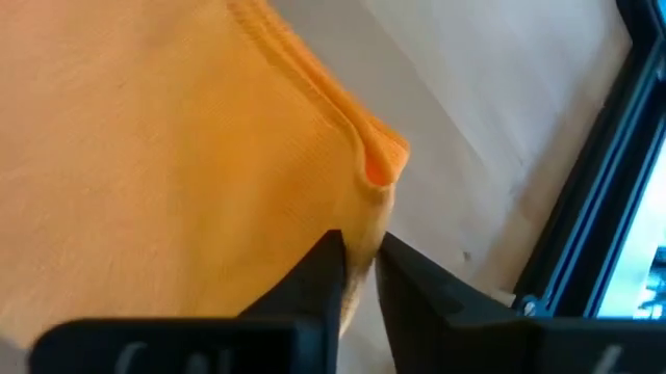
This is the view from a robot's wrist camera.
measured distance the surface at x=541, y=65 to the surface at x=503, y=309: 27 centimeters
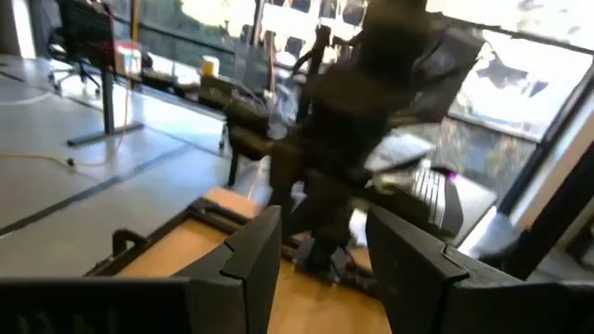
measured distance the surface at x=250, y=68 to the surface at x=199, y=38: 87 centimeters
